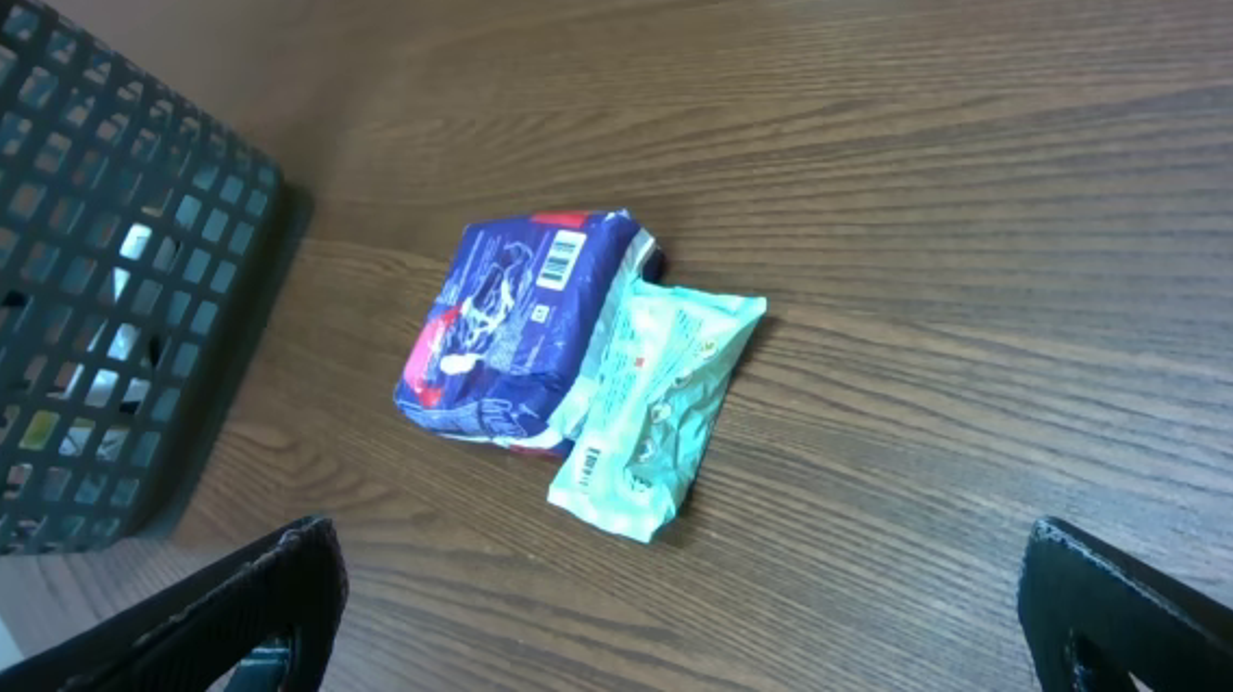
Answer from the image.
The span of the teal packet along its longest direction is 122 millimeters.
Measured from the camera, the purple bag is 358 millimeters away.
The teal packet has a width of 59 millimeters.
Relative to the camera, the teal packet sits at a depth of 341 millimeters.
